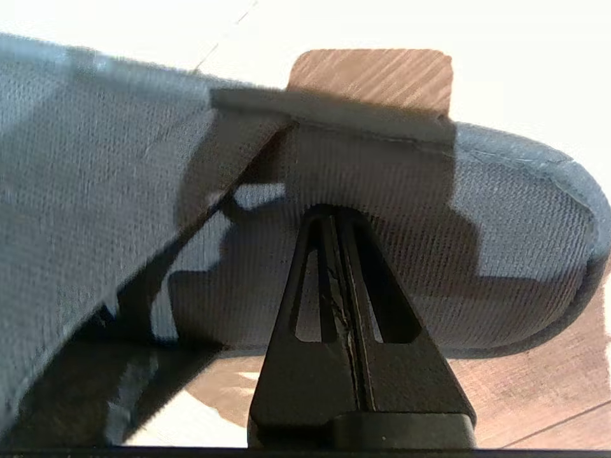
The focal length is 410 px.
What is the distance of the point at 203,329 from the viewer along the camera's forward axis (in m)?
0.157

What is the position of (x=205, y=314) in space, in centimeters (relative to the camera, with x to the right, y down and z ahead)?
(-3.8, 3.2, 15.5)

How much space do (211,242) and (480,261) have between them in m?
0.092

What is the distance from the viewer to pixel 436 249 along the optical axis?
135mm

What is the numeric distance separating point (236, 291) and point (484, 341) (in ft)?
0.299

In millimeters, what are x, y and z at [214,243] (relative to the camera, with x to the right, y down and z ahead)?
(-33, 5, 147)

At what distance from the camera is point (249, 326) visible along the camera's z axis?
6.16 inches

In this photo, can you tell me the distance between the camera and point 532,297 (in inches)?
5.44

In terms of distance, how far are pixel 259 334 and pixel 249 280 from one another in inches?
0.89

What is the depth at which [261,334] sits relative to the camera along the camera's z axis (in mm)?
157

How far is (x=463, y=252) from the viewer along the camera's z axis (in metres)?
0.134

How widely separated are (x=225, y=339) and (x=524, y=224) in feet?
0.369

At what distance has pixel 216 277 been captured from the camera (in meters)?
0.150

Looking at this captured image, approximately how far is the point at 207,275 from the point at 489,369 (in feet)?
0.381

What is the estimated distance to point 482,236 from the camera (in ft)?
0.433

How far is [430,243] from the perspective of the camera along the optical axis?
134 mm

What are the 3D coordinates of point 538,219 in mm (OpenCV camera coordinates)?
(71, -3, 126)

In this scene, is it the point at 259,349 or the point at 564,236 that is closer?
the point at 564,236

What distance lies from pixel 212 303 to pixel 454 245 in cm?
8.8
